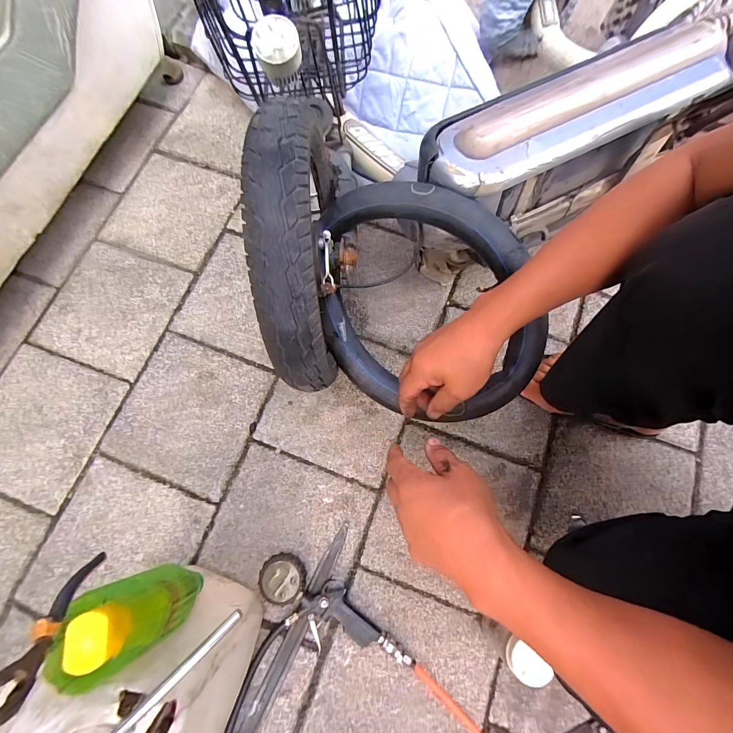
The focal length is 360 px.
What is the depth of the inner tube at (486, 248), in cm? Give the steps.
Edge pixels: (447, 189), (447, 420)
Actual size: about 32.9 cm
Size in pixels = 420 - 189 = 231 px
Depth = focal length * actual size / size in pixels = 360 * 32.9 / 231 = 51.3 cm
